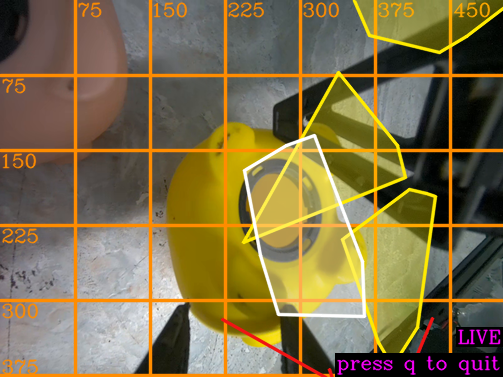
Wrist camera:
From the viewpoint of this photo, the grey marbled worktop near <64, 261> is 0.133 m away.
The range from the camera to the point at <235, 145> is 0.104 m.
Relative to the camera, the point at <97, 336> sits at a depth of 0.144 m.
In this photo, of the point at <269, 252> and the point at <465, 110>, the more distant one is the point at <269, 252>.
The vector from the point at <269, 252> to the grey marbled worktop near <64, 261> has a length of 0.141 m.
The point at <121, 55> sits 0.069 m from the camera.
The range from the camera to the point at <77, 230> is 0.136 m.
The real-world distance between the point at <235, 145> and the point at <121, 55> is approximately 0.055 m.
